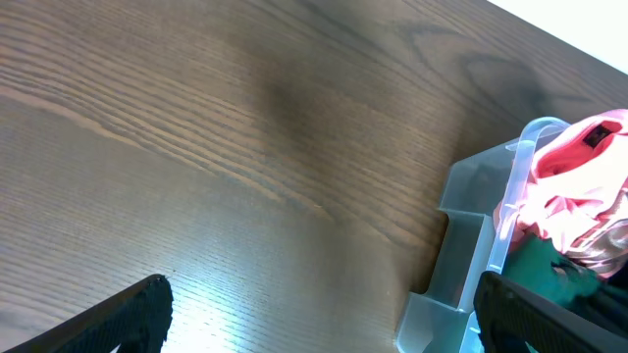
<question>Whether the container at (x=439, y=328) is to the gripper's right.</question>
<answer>yes</answer>
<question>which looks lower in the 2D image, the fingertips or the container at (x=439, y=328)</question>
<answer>The container at (x=439, y=328) is lower in the 2D image.</answer>
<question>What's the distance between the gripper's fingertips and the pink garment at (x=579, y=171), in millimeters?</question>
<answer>About 255 mm from the pink garment at (x=579, y=171).</answer>
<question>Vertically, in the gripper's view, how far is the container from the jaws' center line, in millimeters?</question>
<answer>Shift 198 mm down to line up.</answer>
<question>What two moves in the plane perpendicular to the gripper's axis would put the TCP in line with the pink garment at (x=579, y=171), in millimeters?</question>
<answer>Go 204 mm right and 30 mm down.</answer>
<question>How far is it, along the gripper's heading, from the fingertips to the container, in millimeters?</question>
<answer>Around 143 mm forward.</answer>
